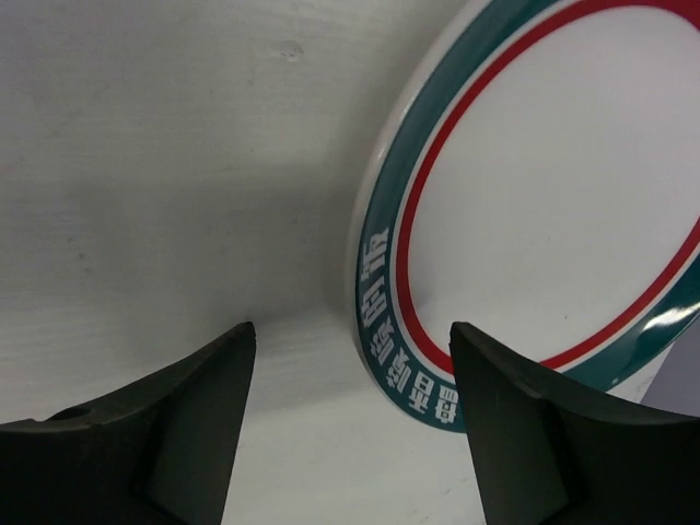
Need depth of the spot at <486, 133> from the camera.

About 13.9cm

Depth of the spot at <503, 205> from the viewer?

About 15.6cm

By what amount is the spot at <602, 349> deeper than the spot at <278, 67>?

About 10.3cm

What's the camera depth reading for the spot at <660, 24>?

About 14.0cm

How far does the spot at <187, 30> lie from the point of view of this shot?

About 9.8cm

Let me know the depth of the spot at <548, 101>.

About 14.1cm

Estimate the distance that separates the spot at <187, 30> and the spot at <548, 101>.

About 11.1cm

